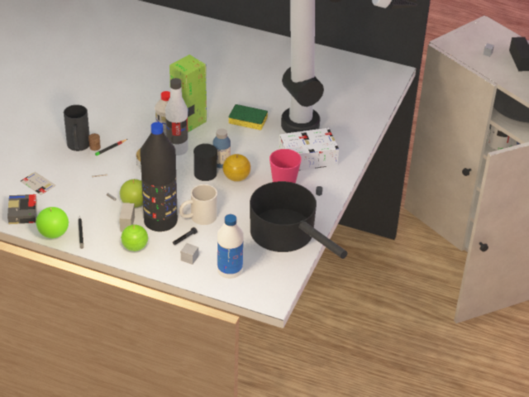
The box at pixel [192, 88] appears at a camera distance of 3.18 m.
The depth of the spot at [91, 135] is 3.18 m.
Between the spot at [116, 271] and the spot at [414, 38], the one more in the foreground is the spot at [116, 271].
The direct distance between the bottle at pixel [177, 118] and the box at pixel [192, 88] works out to 0.12 m.
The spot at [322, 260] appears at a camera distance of 3.93 m.
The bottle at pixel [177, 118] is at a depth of 3.10 m.
